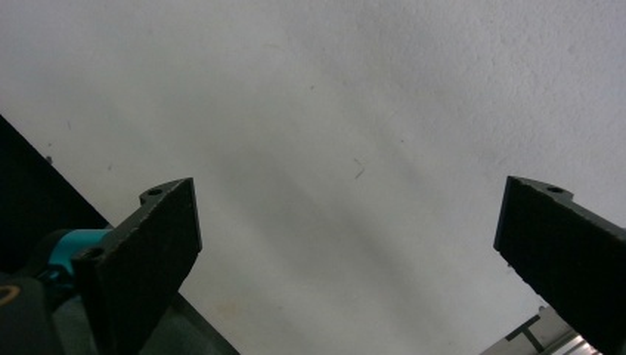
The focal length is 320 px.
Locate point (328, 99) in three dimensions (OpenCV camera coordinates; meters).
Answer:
(0.007, -0.032, 0.132)

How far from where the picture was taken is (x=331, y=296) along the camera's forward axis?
14.2 cm

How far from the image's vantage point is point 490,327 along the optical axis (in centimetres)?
14.5

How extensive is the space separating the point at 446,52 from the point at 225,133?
0.096m

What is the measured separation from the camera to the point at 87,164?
0.440ft

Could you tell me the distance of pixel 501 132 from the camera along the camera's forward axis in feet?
0.438

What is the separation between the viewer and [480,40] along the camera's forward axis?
129 millimetres

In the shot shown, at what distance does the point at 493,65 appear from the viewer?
0.130m

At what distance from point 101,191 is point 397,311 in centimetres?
13.9

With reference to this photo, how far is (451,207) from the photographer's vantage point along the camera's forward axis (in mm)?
138

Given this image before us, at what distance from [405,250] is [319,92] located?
0.252 ft

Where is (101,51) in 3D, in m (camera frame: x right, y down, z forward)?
(-0.085, -0.051, 0.128)

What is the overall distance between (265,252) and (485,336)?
4.21 inches

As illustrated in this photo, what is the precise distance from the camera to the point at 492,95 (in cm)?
13.2

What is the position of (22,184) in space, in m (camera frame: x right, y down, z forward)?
(-0.123, 0.003, 0.135)

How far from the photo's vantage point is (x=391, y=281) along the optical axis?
14.2cm

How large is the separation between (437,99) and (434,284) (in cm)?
8.0

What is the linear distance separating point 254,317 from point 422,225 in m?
0.085
